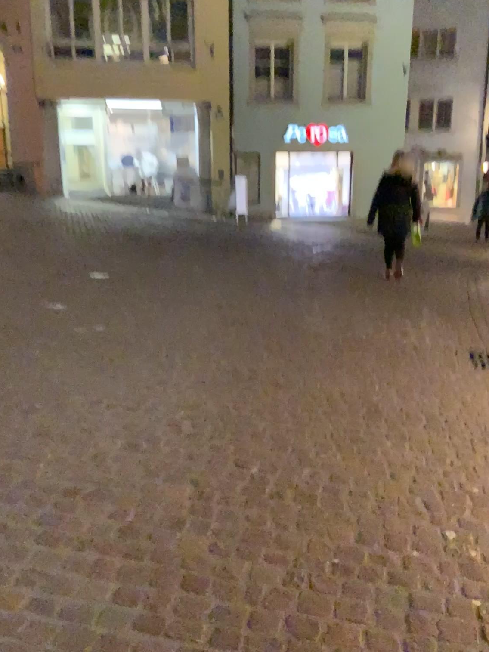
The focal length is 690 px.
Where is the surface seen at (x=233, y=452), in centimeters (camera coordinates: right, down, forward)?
(-5, 56, 306)

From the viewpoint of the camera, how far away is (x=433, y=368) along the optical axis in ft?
14.6

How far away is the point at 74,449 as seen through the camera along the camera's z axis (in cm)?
299

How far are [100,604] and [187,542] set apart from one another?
42cm

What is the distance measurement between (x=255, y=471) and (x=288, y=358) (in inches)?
67.2

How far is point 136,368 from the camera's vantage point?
414cm

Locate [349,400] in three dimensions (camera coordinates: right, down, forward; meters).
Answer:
(0.58, 0.41, 3.80)

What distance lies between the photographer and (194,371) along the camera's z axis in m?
4.15

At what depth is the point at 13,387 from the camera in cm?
369

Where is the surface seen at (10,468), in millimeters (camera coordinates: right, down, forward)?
(-946, 577, 2780)

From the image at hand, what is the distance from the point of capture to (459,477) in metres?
2.95

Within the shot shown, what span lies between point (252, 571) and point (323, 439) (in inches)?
45.7

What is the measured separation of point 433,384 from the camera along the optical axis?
415cm

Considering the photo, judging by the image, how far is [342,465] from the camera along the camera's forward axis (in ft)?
9.86

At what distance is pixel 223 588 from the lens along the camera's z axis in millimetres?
2095

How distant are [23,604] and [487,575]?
145cm

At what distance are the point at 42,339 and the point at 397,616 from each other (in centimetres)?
328
